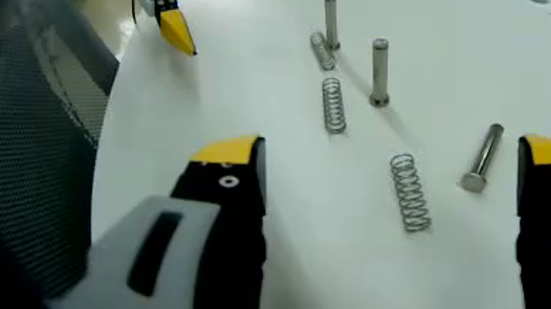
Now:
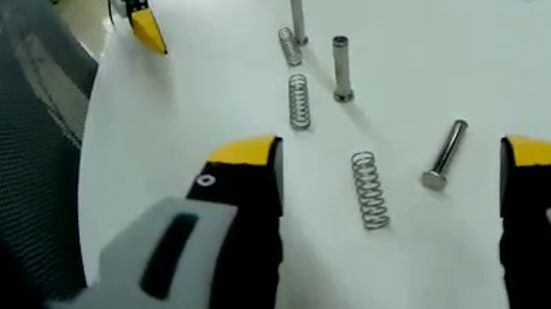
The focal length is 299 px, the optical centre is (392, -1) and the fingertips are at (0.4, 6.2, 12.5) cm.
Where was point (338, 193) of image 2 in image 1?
[376, 195]
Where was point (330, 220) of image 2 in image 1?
[368, 223]
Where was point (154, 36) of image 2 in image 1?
[183, 36]
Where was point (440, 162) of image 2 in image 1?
[480, 164]
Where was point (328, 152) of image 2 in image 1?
[364, 154]
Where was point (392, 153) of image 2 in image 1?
[428, 156]
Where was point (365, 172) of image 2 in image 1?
[405, 174]
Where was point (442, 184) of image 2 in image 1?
[482, 186]
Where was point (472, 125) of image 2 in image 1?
[506, 128]
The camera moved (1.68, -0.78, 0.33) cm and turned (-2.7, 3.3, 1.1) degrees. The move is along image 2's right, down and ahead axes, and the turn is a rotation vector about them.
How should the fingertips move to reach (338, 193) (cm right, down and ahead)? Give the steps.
In image 1: (376, 195)
Lens distortion: too large to triangulate
Depth by eye ~ 15.6 cm
Right of the camera ~ -3.4 cm
Down from the camera ~ 12.1 cm
From the fingertips = (right, down, depth) - fingertips = (-3.4, 12.1, 15.6) - (0.4, 6.2, 12.5) = (-3.8, 5.9, 3.1) cm
Would closing now pinch that exact spot? no
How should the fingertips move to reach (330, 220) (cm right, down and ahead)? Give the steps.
In image 1: (368, 223)
Lens distortion: too large to triangulate
Depth by eye ~ 13.8 cm
Right of the camera ~ -3.7 cm
Down from the camera ~ 13.1 cm
From the fingertips = (right, down, depth) - fingertips = (-3.7, 13.1, 13.8) - (0.4, 6.2, 12.5) = (-4.1, 6.9, 1.3) cm
Would closing now pinch that exact spot? no
